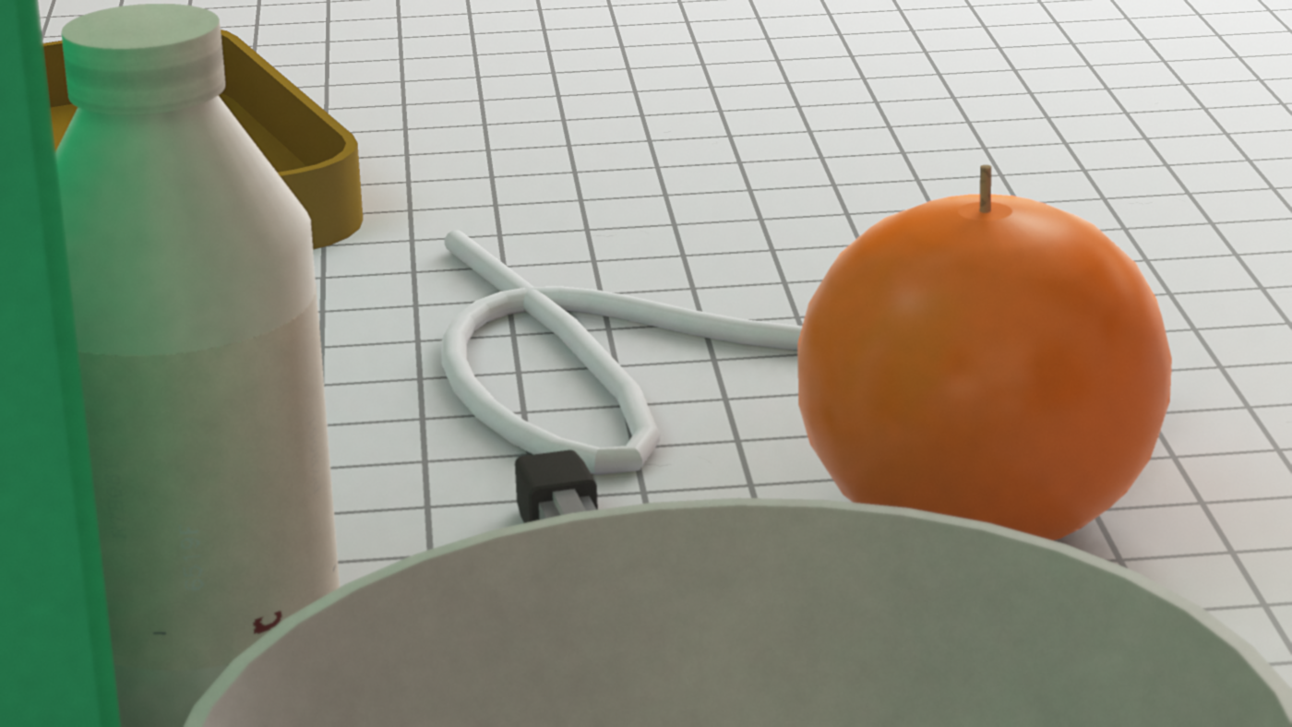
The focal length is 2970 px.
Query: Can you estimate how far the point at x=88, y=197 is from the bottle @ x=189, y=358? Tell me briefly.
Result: They're about 36 mm apart.
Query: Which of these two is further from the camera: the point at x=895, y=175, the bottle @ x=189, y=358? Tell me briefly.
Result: My answer is the point at x=895, y=175.
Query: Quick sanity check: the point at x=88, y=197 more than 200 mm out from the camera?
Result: Yes
